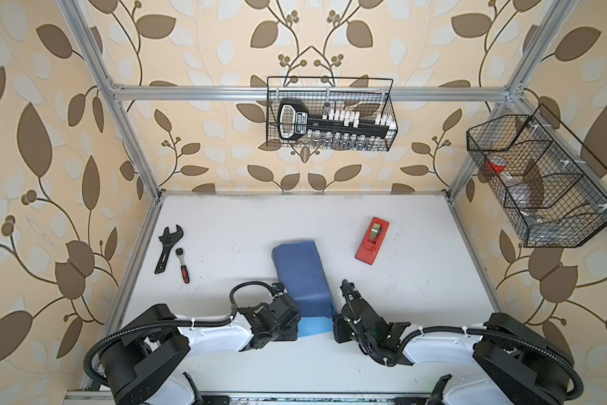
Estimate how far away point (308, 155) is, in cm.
112.9
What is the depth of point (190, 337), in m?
0.482
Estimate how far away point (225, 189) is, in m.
1.246
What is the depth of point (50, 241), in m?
0.730
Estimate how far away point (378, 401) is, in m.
0.780
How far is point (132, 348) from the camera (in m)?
0.471
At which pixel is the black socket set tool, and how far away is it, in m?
(333, 129), 0.868 m
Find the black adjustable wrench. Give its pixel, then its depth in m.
(167, 239), 1.073 m
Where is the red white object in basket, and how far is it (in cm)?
(494, 165), 81.5 cm
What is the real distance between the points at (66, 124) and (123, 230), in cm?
36.7
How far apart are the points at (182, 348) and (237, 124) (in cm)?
76.2
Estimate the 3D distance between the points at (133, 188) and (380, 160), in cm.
91.2
